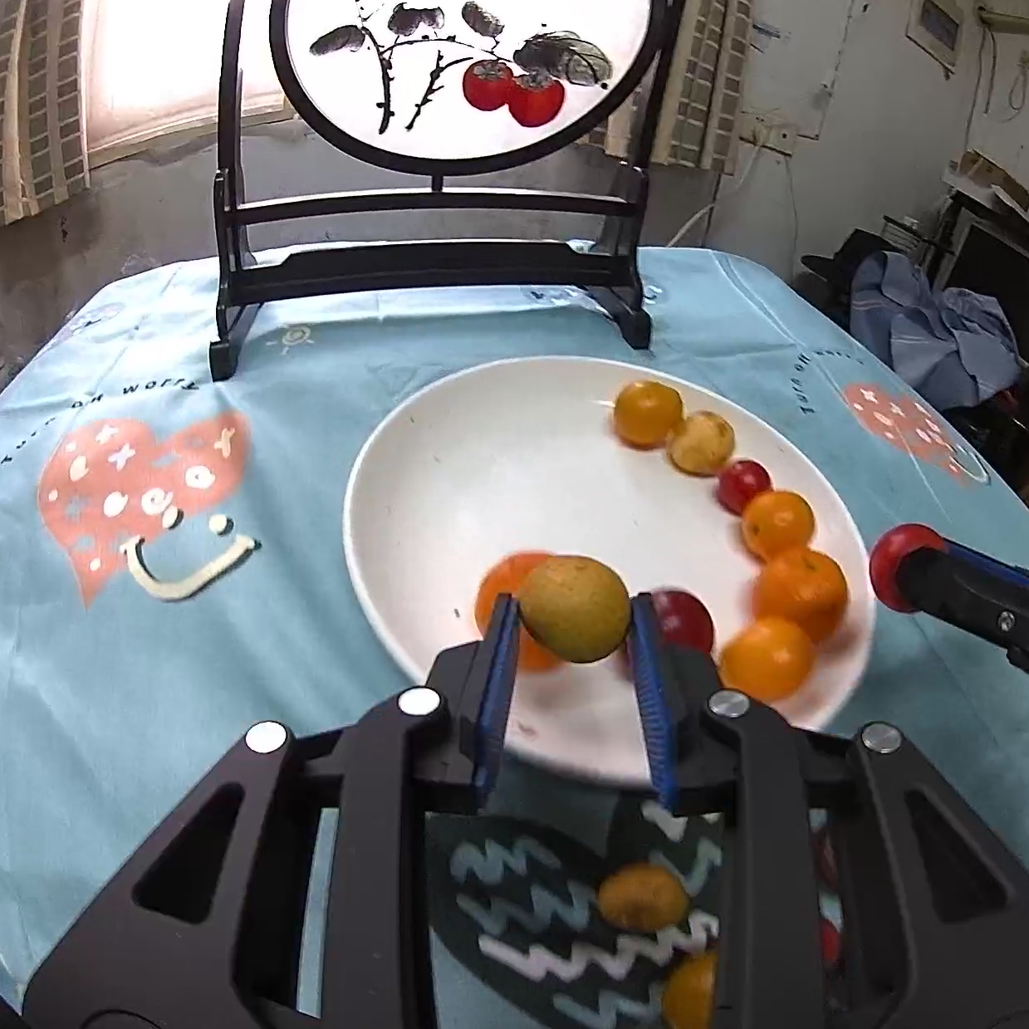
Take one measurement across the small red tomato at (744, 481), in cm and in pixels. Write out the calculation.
True size ≈ 3.1 cm
Edge pixels: (721, 503), (761, 466)
Size in pixels = sqrt((761 - 721)^2 + (503 - 466)^2) = 54 px
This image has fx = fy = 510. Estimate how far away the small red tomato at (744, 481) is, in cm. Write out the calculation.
Depth = focal length * true size / size in pixels = 510 * 3.1 / 54 = 29.3 cm
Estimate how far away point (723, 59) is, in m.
0.690
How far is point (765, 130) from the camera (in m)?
0.954
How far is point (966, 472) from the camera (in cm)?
36.2
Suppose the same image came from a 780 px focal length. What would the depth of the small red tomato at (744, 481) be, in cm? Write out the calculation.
Depth = focal length * true size / size in pixels = 780 * 3.1 / 54 = 44.8 cm
